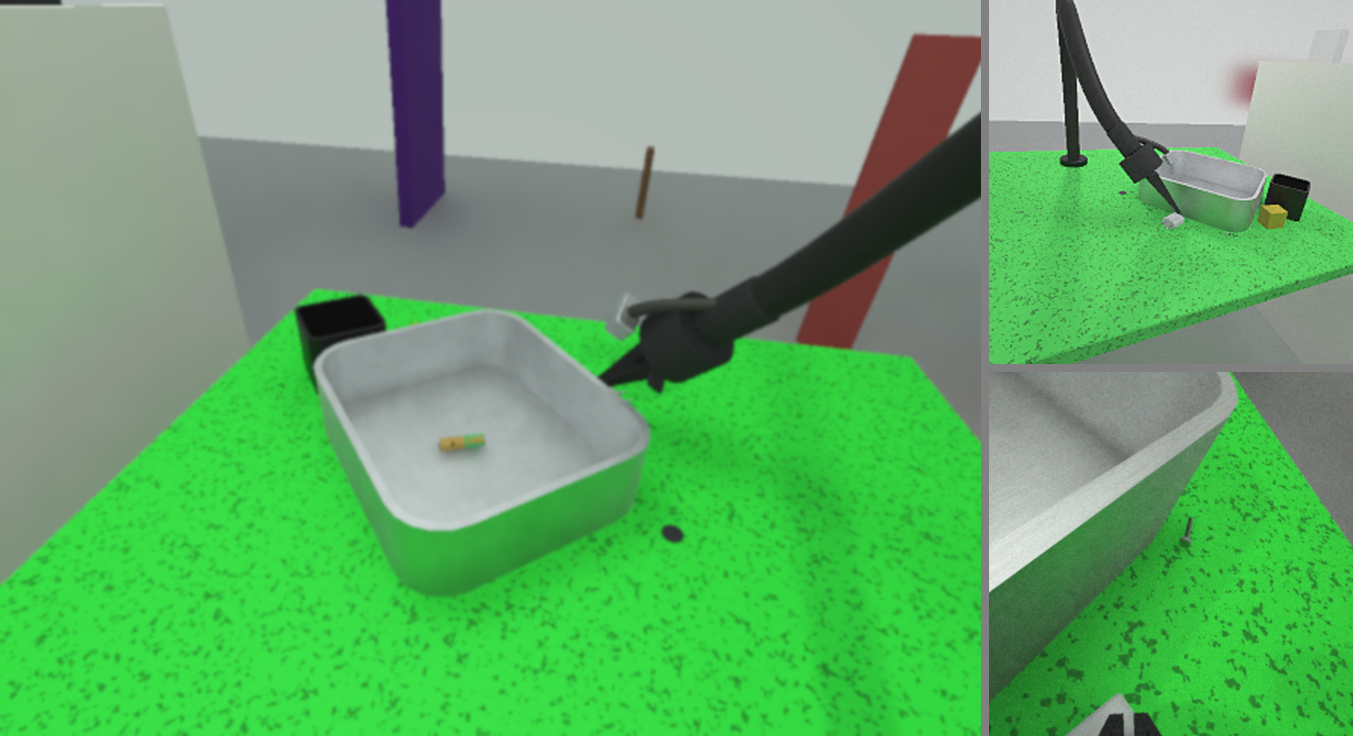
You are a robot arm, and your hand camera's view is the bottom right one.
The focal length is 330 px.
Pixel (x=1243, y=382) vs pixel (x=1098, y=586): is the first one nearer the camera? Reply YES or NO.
NO.
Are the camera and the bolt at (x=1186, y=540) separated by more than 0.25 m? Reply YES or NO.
NO.
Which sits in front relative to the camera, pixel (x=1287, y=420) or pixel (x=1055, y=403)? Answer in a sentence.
Pixel (x=1055, y=403) is closer to the camera.
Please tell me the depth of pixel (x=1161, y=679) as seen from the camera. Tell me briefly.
Close to 0.149 m.
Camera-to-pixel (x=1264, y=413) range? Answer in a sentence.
It's about 2.354 m away.
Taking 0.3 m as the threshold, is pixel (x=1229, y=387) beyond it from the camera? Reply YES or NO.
NO.
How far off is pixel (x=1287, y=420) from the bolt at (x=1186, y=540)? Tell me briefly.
Roughly 2.544 m in a straight line.
